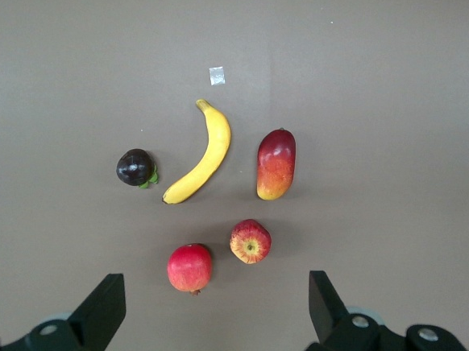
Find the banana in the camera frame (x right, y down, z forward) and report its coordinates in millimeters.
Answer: -40, -9, 523
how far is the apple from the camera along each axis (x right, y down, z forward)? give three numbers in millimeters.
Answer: 20, 132, 514
